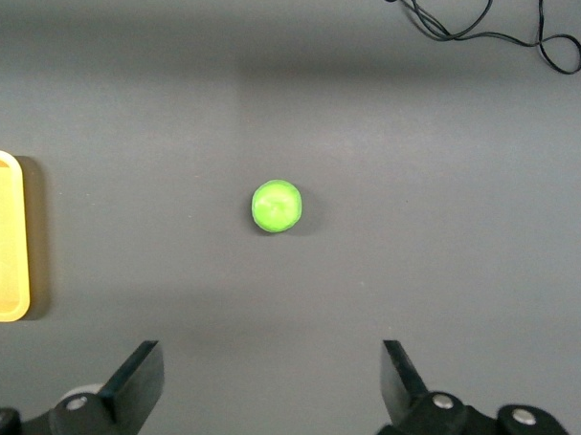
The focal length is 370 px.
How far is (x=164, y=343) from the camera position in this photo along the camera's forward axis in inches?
23.36

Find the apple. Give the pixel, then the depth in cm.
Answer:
(278, 206), 49.1 cm

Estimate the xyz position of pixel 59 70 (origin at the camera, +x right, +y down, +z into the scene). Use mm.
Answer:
(-355, -227, 566)

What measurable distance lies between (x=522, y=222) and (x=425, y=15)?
1.141ft

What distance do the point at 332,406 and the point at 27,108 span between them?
26.70 inches

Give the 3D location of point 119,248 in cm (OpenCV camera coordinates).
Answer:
(-27.2, 4.9, 58.4)

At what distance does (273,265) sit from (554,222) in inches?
17.46

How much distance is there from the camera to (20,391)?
0.60 m

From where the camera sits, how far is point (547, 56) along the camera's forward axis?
1.823 feet

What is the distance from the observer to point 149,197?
1.895 feet

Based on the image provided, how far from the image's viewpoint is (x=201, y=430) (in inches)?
23.73

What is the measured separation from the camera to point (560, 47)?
0.56 m

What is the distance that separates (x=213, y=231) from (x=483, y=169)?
1.404 feet

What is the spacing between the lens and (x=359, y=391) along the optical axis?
0.60 m

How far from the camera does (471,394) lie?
1.950 ft
